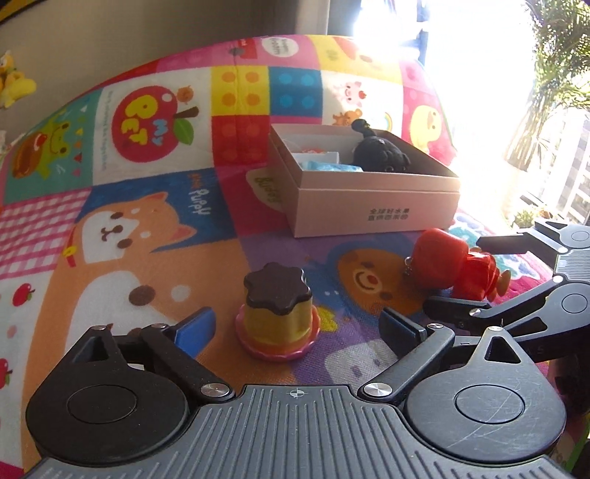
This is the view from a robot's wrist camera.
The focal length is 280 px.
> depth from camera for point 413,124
541 mm
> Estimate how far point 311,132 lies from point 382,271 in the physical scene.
252 mm
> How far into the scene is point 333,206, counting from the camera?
248 mm
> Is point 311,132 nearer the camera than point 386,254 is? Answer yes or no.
no
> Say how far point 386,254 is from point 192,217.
203 mm
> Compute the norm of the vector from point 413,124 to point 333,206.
440 mm
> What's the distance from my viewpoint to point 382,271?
235 mm
